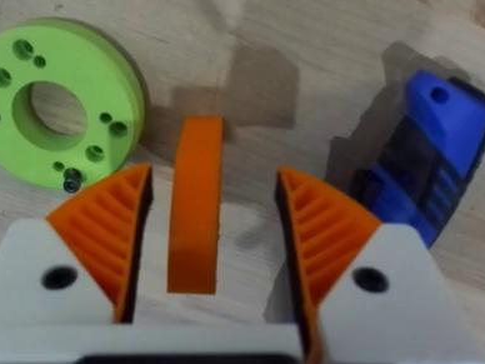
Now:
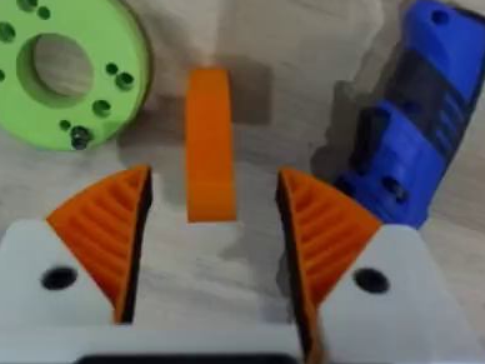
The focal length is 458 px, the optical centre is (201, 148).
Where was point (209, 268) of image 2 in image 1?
[197, 299]
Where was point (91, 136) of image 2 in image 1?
[83, 178]
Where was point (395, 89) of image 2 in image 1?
[390, 155]
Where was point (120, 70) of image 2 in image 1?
[114, 119]
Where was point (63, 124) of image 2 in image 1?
[56, 165]
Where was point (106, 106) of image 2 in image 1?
[99, 151]
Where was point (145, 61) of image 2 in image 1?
[139, 111]
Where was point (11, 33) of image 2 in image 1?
[8, 77]
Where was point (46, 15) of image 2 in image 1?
[42, 64]
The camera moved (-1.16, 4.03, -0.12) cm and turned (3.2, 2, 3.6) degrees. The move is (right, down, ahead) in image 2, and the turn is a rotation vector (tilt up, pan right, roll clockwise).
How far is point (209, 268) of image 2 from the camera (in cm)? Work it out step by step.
Same point in image 1: (197, 299)
Lens distortion: small
Corrected for the turn = (197, 299) rotated by (-3.2, -2, -3.6) degrees = (191, 328)
Parallax in y = 328 - 268 = 60 px
Pixels from centre = 328 - 148 = 180 px
Depth = (focal length * move down - pixels from centre * move ahead) / parallax = (458 * 4.03 - 180 * (-0.12)) / 60 = (1845.74 - (-21.6)) / 60 = 1867.34 / 60 = 31.1 cm
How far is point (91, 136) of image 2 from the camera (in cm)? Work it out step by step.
Same point in image 1: (83, 178)
Lens distortion: small
Corrected for the turn = (83, 178) rotated by (-3.2, -2, -3.6) degrees = (68, 212)
Parallax in y = 212 - 136 = 76 px
Pixels from centre = 212 - 148 = 64 px
Depth = (focal length * move down - pixels from centre * move ahead) / parallax = (458 * 4.03 - 64 * (-0.12)) / 76 = (1845.74 - (-7.68)) / 76 = 1853.42 / 76 = 24.4 cm
